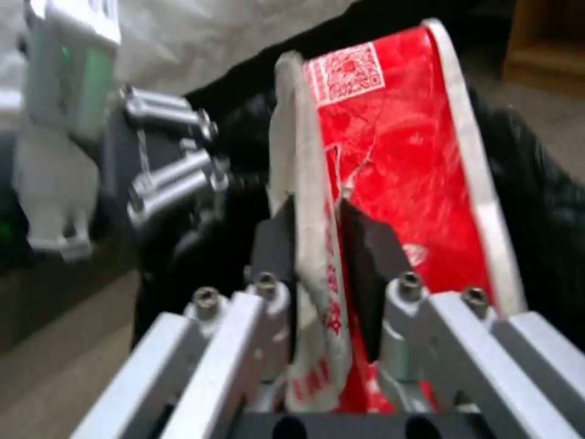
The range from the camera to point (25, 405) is 56.5 centimetres.
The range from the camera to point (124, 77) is 47.3 centimetres.
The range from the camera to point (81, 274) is 77.9 centimetres.
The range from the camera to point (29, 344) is 65.9 centimetres.
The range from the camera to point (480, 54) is 120.8 centimetres.
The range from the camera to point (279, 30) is 59.3 centimetres.
